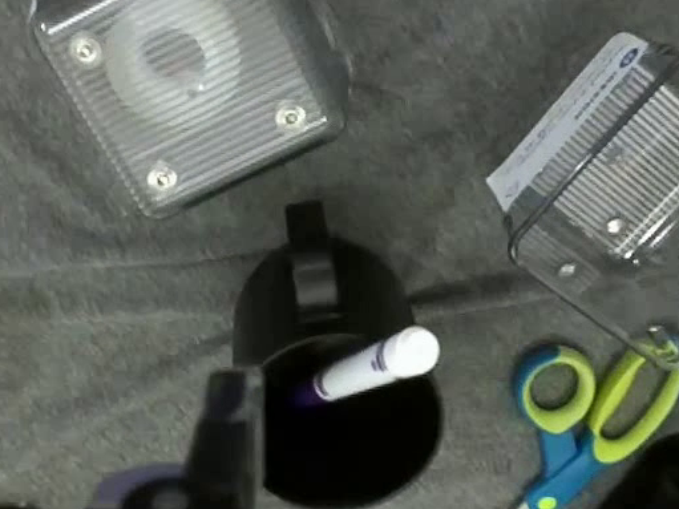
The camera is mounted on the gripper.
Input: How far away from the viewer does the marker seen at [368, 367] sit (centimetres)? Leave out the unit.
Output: 36.0
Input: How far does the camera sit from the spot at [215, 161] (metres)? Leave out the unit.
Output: 0.356
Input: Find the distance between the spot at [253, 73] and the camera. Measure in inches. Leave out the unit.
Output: 13.5
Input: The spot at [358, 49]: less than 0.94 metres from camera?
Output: yes
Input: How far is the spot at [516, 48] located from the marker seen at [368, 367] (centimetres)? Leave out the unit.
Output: 15.9
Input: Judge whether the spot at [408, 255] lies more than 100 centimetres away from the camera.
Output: no
